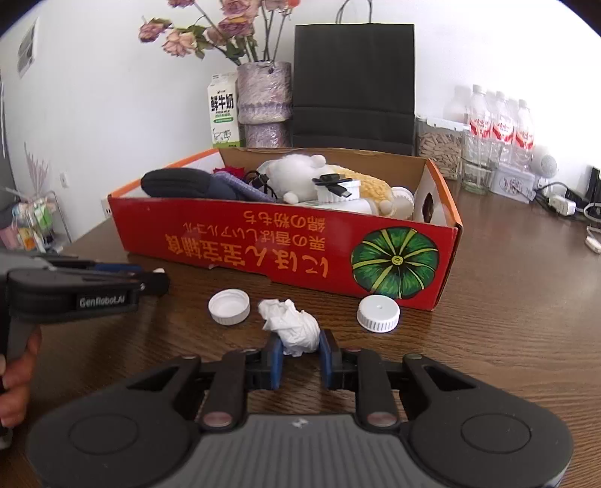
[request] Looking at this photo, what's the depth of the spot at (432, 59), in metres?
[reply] 0.446
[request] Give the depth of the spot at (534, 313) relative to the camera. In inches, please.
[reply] 7.2
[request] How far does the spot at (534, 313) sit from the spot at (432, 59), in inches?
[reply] 23.3
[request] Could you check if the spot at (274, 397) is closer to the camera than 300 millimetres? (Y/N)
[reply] Y
